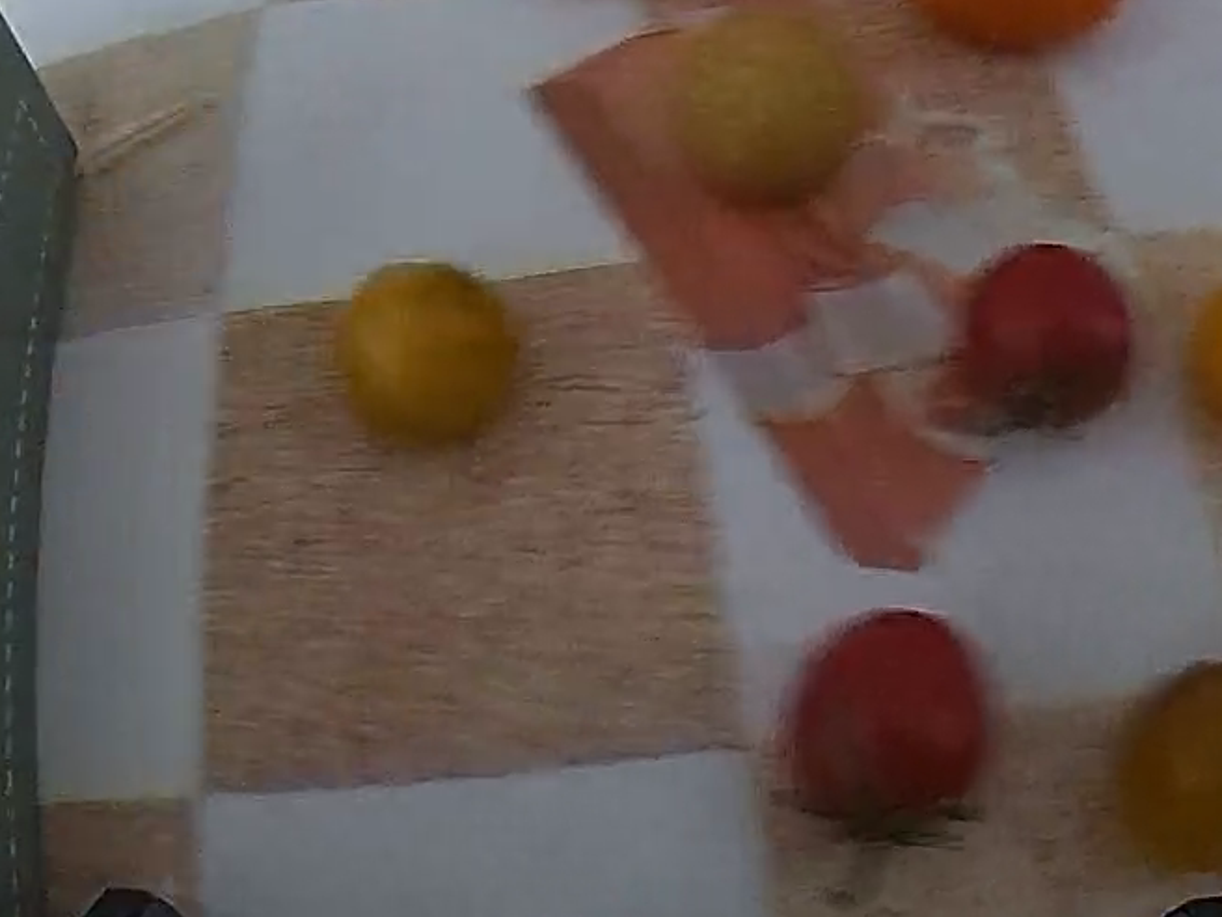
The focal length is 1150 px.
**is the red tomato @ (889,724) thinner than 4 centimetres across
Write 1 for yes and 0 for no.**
1

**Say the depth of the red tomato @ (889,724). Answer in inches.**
4.3

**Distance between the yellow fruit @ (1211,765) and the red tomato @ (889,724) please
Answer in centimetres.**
3.5

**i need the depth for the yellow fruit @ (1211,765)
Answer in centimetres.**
10.8

